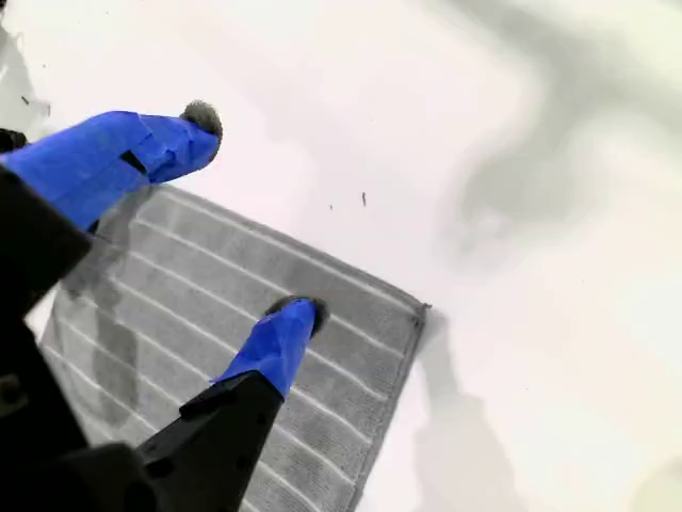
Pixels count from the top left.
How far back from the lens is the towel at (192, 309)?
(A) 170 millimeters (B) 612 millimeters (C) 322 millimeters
C
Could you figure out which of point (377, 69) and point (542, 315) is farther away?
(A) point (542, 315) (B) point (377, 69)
B
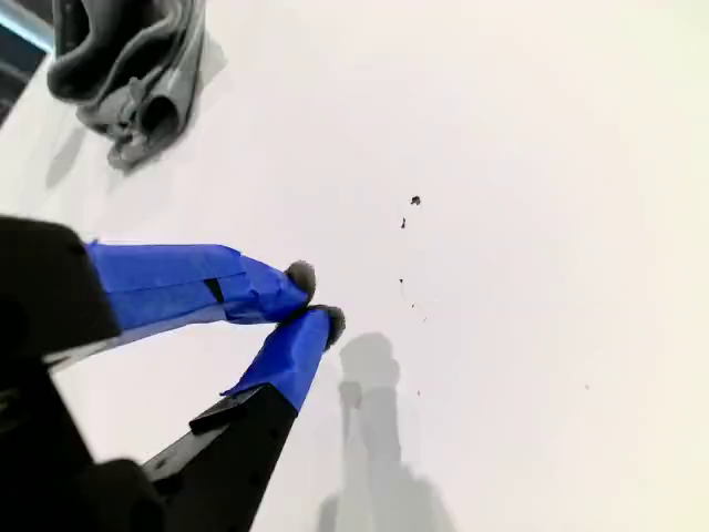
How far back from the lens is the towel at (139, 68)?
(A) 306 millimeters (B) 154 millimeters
A
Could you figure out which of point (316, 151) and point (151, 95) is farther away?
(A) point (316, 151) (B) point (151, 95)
B
